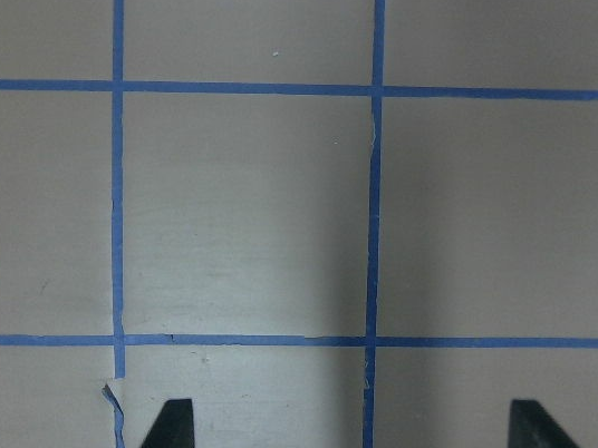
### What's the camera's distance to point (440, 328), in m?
about 0.500 meters

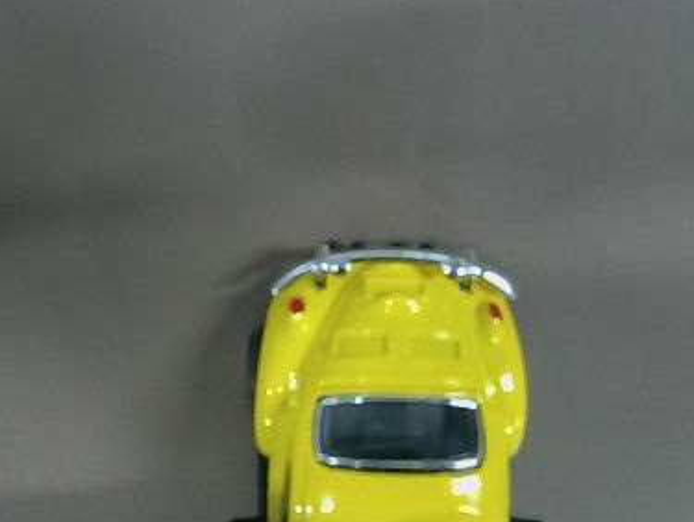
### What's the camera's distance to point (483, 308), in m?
about 0.148 meters

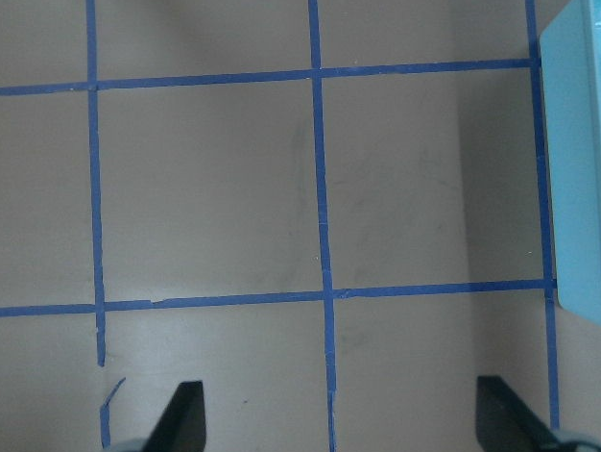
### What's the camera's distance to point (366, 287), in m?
about 0.485 meters

